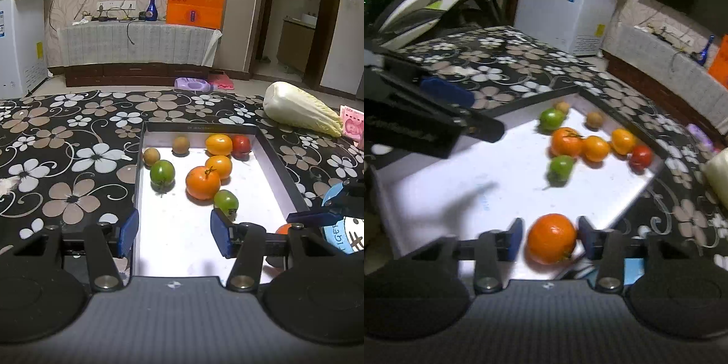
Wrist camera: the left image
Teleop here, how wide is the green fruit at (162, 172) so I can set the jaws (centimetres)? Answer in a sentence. Width-wise, the green fruit at (162, 172) comes in at 2.9 centimetres.
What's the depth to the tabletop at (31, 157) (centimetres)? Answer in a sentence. The range from the camera to the tabletop at (31, 157) is 29.9 centimetres.
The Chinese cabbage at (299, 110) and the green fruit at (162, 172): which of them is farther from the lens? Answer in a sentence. Checking the Chinese cabbage at (299, 110) against the green fruit at (162, 172), the farther from the camera turns out to be the Chinese cabbage.
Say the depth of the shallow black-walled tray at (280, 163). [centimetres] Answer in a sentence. The distance between the lens and the shallow black-walled tray at (280, 163) is 27.0 centimetres.
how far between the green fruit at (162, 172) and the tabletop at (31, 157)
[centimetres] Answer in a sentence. The green fruit at (162, 172) and the tabletop at (31, 157) are 20.7 centimetres apart.
